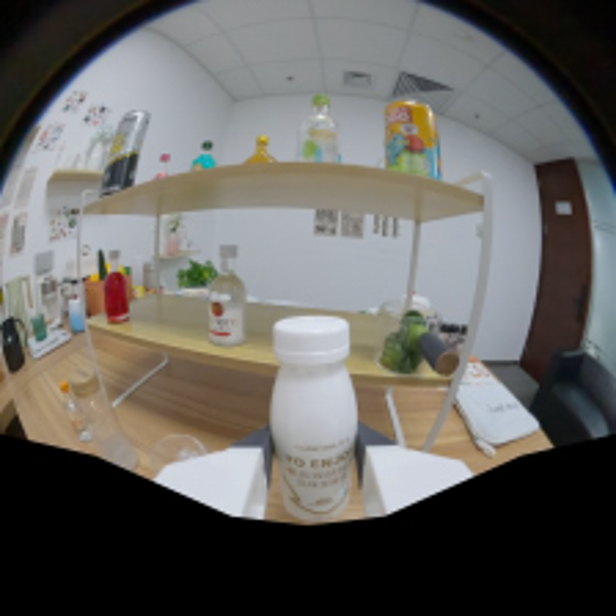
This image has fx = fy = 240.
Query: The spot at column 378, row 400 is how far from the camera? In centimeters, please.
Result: 41.5 centimeters.
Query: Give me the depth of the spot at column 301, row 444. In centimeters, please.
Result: 9.5 centimeters.
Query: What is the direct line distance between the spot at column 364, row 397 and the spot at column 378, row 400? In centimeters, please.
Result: 2.7 centimeters.
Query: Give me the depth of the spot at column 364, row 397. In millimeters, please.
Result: 423 millimeters.
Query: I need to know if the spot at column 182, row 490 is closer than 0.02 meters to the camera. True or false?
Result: False.
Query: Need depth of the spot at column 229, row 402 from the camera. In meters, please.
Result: 0.374 meters.
